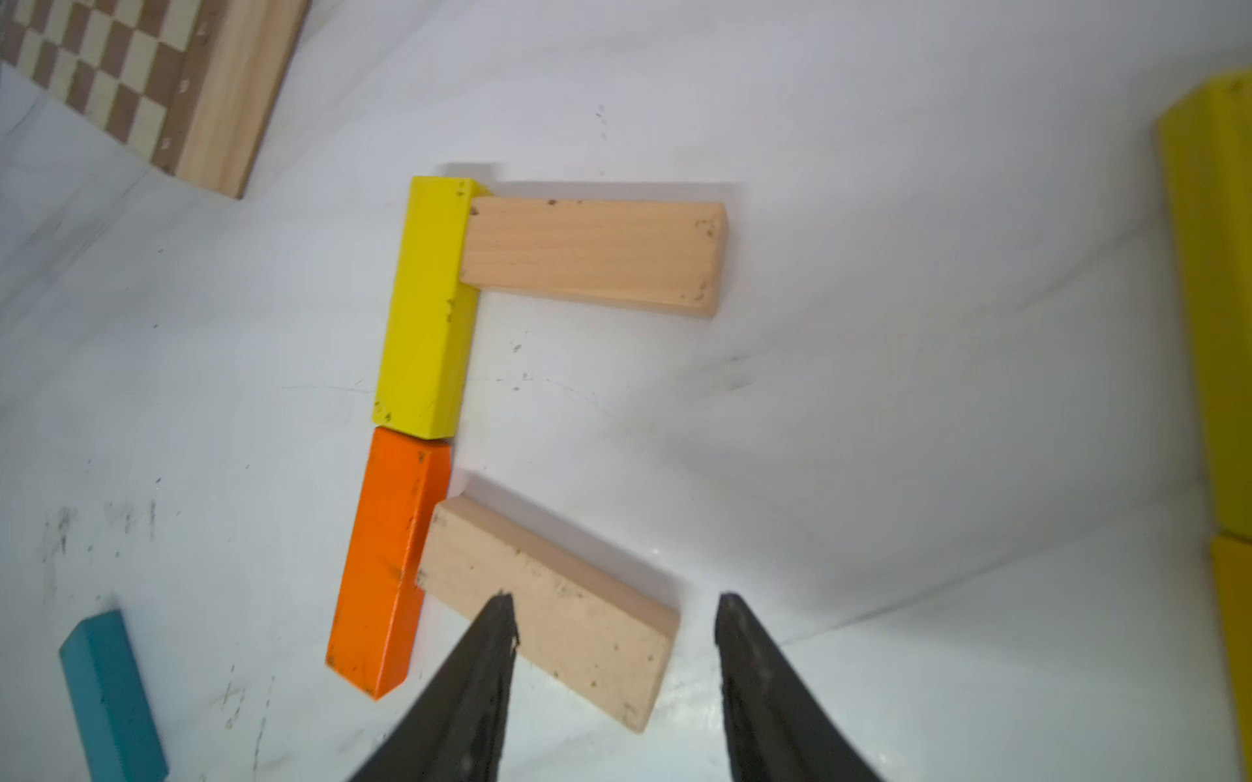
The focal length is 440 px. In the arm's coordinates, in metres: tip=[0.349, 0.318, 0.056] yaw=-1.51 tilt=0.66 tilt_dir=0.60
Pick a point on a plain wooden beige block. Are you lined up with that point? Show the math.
Plain wooden beige block: at (597, 633)
Going straight down, the gripper lands at: (665, 564)
Offset right in the picture ≈ -0.016 m
Offset up in the picture ≈ -0.016 m
Picture right, in the arm's axes = (cos(yaw), sin(yaw)) = (cos(-1.51), sin(-1.51)) = (0.061, -0.998)
Picture up, in the arm's axes = (-sin(yaw), cos(yaw)) = (0.998, 0.061)
Move = offset right * picture right + offset up * picture up = -0.016 * (0.061, -0.998) + (-0.016) * (0.998, 0.061) = (-0.017, 0.015) m
New position = tip + move = (0.349, 0.318) + (-0.017, 0.015) = (0.332, 0.333) m
Length of the move = sqrt((-0.017)^2 + 0.015^2) = 0.023 m
Lined up (within 0.02 m)? 0.023 >= 0.02, so no
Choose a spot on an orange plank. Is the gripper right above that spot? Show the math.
Orange plank: at (411, 465)
Going straight down, the gripper lands at: (665, 564)
Offset right in the picture ≈ -0.087 m
Offset up in the picture ≈ 0.026 m
Picture right, in the arm's axes = (cos(yaw), sin(yaw)) = (cos(-1.51), sin(-1.51)) = (0.061, -0.998)
Picture up, in the arm's axes = (-sin(yaw), cos(yaw)) = (0.998, 0.061)
Move = offset right * picture right + offset up * picture up = -0.087 * (0.061, -0.998) + 0.026 * (0.998, 0.061) = (0.021, 0.088) m
New position = tip + move = (0.349, 0.318) + (0.021, 0.088) = (0.370, 0.406) m
Length of the move = sqrt(0.021^2 + 0.088^2) = 0.090 m
Lined up (within 0.02 m)? 0.090 >= 0.02, so no
